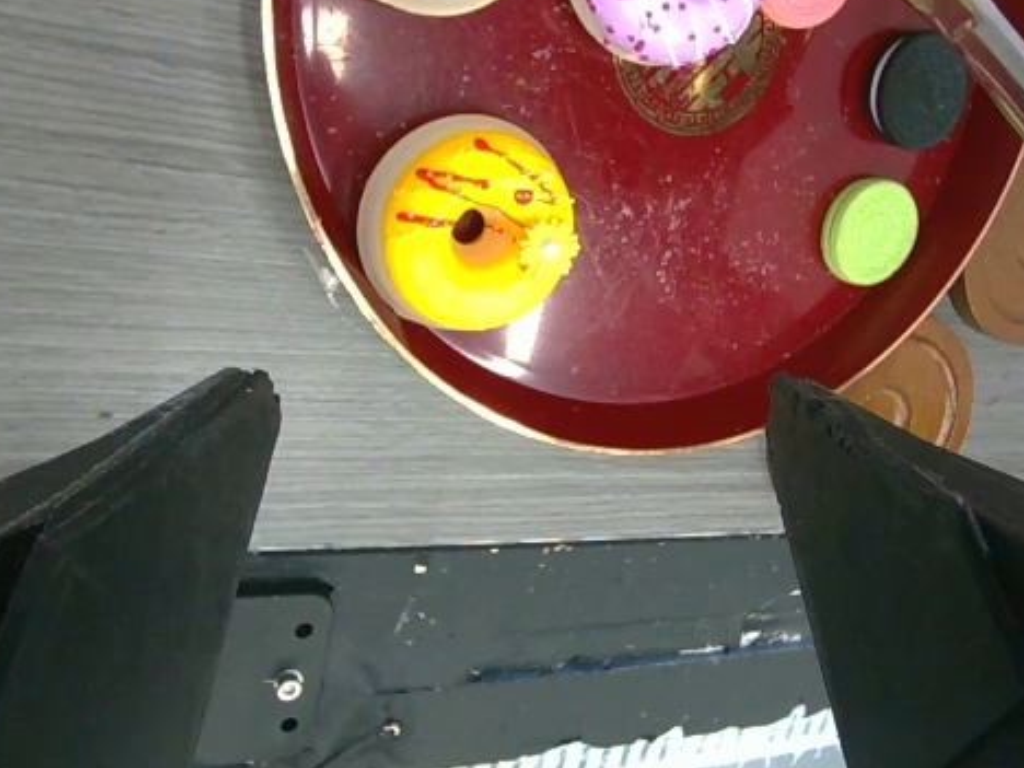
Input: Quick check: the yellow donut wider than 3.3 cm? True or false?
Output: True.
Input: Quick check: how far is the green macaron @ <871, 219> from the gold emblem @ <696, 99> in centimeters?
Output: Roughly 9.5 cm.
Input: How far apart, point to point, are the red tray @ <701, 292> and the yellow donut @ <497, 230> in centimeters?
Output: Roughly 10.0 cm.
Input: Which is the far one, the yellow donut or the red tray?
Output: The red tray.
